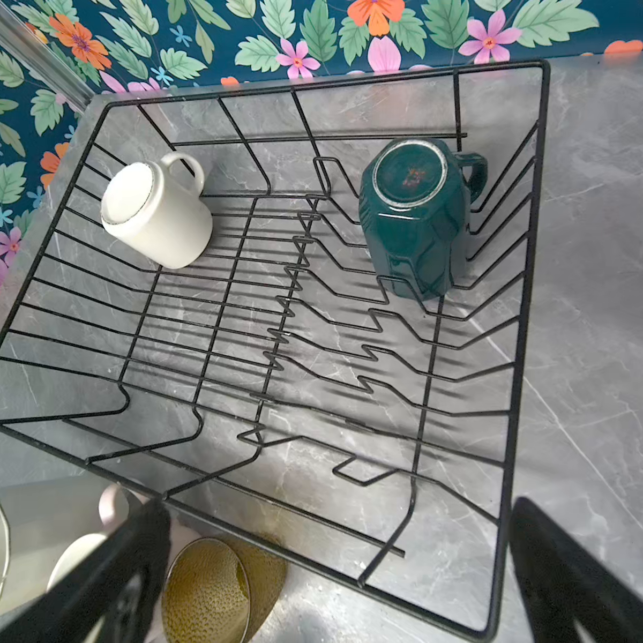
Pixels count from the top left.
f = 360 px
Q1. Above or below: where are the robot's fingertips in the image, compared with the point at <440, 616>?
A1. The robot's fingertips appear above the point at <440, 616> in the image.

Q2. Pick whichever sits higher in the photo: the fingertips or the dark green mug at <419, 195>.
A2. In the photo, the dark green mug at <419, 195> appears higher than the fingertips.

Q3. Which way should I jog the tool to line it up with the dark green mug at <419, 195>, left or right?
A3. Going by the photo, right.

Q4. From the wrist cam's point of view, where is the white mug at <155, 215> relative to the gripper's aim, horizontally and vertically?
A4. 171 mm left and 10 mm up, roughly.

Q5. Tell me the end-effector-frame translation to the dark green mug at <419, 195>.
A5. The gripper should go 55 mm right, 49 mm up and 166 mm forward.

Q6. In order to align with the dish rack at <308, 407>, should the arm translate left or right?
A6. Pretty sure it's left.

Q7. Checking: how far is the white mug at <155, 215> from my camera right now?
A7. Close to 352 mm.

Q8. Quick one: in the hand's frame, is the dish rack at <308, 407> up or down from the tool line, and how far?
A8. For the arm to point straight at the dish rack at <308, 407>, its up/down shift in the tool frame is 134 mm down.

